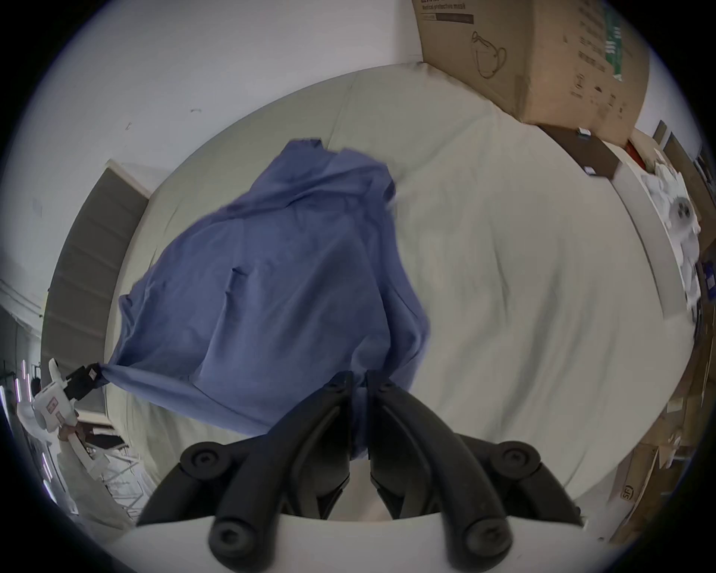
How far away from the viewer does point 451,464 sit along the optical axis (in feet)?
0.137

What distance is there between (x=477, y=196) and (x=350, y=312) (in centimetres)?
19.8

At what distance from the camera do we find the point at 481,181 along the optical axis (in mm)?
216

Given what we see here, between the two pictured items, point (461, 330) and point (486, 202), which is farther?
point (486, 202)

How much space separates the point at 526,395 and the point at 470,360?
0.220ft

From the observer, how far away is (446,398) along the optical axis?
15.4 cm

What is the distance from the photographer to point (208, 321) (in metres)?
0.246

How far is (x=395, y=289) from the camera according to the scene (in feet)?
0.631

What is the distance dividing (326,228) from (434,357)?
0.179 m

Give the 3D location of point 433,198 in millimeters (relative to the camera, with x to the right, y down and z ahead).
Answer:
(87, -102, 223)

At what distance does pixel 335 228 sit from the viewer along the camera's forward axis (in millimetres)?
234

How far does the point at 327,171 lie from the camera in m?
0.263

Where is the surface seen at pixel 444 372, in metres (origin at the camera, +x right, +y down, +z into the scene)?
(0.074, 0.072, 0.162)

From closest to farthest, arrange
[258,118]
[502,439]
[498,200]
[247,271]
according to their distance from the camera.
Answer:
[502,439], [498,200], [247,271], [258,118]

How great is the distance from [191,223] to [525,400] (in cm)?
61.2

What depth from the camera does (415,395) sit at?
16.1 cm

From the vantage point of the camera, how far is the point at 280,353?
0.198 m

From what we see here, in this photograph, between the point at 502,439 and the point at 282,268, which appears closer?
the point at 502,439

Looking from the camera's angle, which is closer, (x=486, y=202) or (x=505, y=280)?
(x=505, y=280)

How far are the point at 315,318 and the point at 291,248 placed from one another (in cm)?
9.5

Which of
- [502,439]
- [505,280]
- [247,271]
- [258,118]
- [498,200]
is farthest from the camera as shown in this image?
[258,118]

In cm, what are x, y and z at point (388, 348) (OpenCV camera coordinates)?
(2.5, 5.1, 16.9)

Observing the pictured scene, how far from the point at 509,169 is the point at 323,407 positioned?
0.335 meters
